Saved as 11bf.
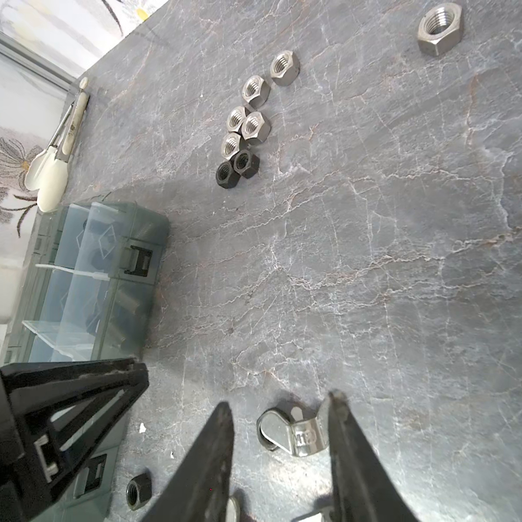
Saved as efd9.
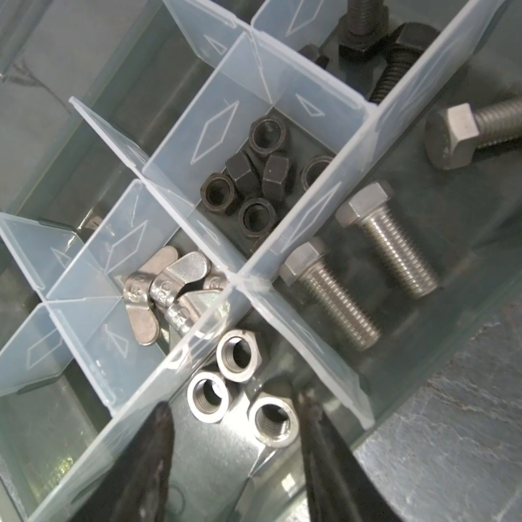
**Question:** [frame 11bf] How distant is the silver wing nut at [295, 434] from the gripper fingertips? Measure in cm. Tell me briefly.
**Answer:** Around 9.9 centimeters, I'd say.

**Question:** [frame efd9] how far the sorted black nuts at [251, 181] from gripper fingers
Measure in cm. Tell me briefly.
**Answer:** 10.4 centimeters in a straight line.

